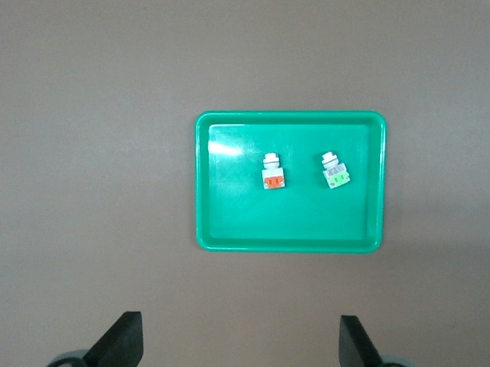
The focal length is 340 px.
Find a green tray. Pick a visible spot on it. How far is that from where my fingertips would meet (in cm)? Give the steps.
Where the fingertips would meet: at (241, 334), depth ~ 16.4 cm
Green tray: at (305, 216), depth ~ 62.9 cm
Forward = object depth - fingertip depth = 62.9 - 16.4 = 46.5 cm
Right of the fingertips ~ 9.0 cm
Down from the fingertips ~ -4.6 cm
Straight-line distance = sqrt(forward**2 + right**2 + down**2) = sqrt(46.5**2 + 9.0**2 + (-4.6)**2) = 47.6 cm
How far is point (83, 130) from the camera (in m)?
0.626
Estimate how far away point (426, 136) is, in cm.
60.6
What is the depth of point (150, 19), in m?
0.600
